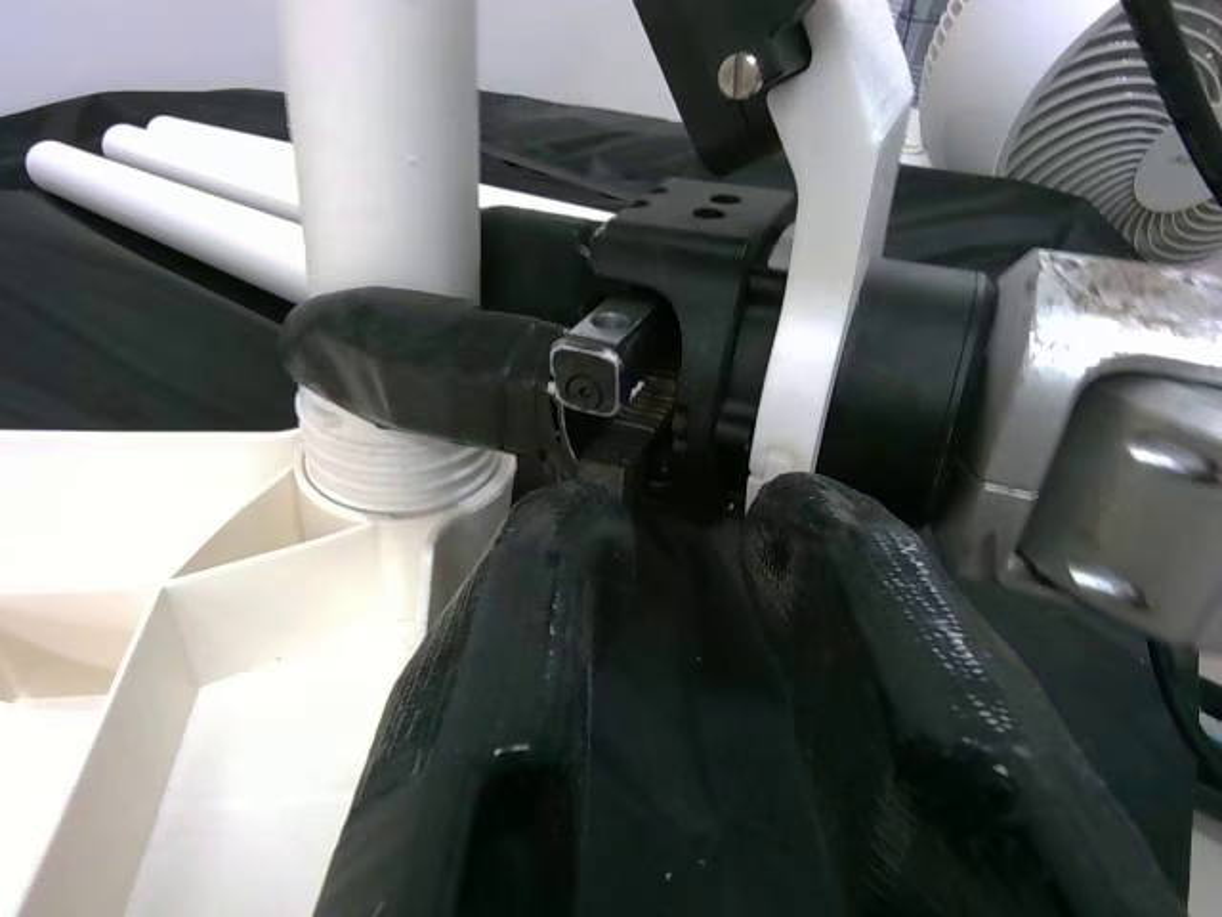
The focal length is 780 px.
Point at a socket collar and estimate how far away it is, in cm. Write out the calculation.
Pixel: (392, 478)
Endpoints: (302, 439), (470, 496)
Size in the image = √((470 − 302)² + (496 − 439)²) = 177 px
Actual size ≈ 3.9 cm
Depth = focal length × actual size / size in the image = 780 × 3.9 / 177 = 17.2 cm
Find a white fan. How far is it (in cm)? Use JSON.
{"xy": [1108, 132], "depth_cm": 52.5}
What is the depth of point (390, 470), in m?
0.167
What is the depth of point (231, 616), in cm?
15.8
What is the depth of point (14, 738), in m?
0.148
